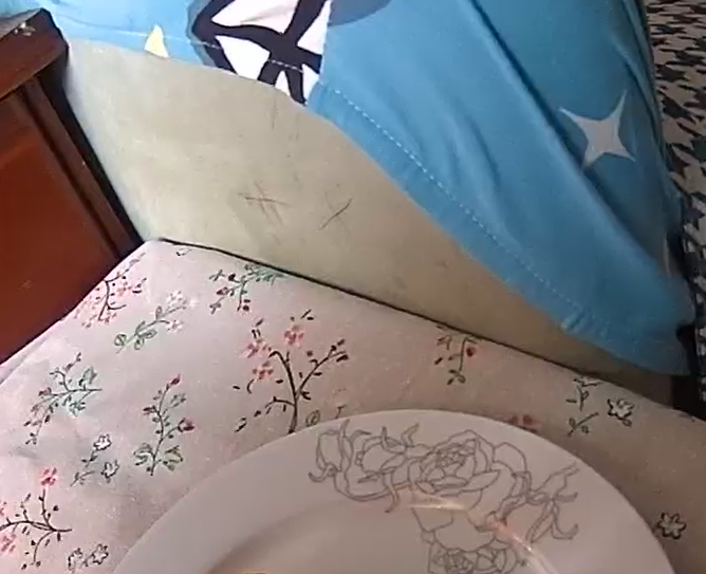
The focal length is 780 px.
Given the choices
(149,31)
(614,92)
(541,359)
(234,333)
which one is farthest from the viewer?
(234,333)

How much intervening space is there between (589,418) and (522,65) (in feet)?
0.39

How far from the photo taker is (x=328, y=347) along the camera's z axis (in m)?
0.33

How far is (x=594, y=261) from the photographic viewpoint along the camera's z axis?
251mm

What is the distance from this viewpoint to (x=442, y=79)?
0.23 metres

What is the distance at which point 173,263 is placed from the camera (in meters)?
0.42

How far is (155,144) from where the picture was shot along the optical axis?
1.291 feet

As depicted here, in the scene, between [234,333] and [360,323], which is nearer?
[360,323]

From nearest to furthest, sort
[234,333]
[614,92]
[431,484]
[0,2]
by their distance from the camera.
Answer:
1. [614,92]
2. [431,484]
3. [234,333]
4. [0,2]

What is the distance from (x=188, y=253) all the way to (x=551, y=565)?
0.28 metres

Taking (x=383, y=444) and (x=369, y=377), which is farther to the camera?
(x=369, y=377)

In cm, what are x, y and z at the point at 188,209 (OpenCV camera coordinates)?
(-8.7, -4.3, 41.6)

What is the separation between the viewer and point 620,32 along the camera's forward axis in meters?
0.22

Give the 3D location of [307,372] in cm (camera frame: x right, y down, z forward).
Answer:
(-1.9, 3.5, 32.3)

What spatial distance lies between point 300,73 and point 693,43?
0.22 metres

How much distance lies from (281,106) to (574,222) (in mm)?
122

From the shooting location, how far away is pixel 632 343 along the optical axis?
272 millimetres

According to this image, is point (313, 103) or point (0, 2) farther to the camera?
point (0, 2)

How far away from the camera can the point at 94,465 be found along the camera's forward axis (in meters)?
0.34

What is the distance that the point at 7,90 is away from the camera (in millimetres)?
384

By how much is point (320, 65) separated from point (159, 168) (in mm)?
176

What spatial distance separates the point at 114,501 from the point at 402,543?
0.14m

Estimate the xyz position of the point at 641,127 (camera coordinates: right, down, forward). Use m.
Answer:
(0.091, -0.054, 0.238)
